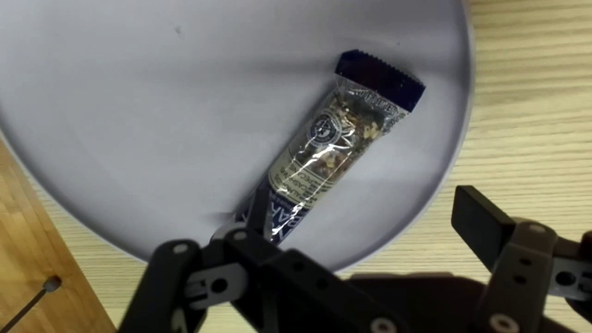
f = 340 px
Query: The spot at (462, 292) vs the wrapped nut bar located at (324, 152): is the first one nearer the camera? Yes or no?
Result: yes
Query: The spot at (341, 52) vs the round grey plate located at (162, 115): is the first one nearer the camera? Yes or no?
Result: yes
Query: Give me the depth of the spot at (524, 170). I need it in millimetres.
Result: Around 194 millimetres.
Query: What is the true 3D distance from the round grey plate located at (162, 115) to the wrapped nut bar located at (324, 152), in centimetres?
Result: Close to 9.9 centimetres.
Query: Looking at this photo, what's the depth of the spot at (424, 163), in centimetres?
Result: 18.7 centimetres from the camera.
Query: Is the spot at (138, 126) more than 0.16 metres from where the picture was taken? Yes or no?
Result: yes
